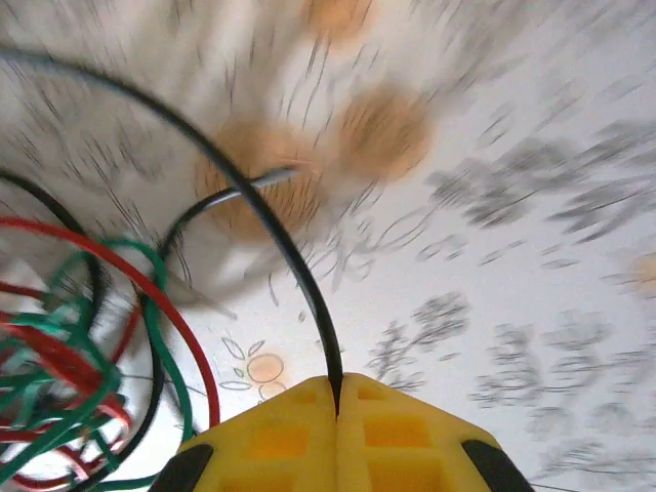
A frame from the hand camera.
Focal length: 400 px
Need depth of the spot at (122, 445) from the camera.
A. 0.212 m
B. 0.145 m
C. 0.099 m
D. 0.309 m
B

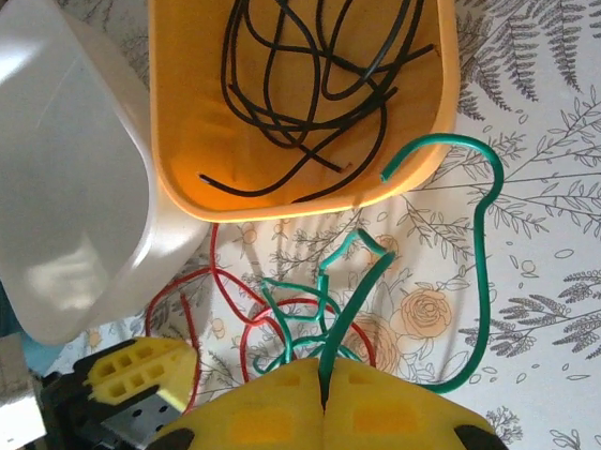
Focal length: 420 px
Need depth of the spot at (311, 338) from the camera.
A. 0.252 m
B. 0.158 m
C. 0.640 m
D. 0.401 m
A

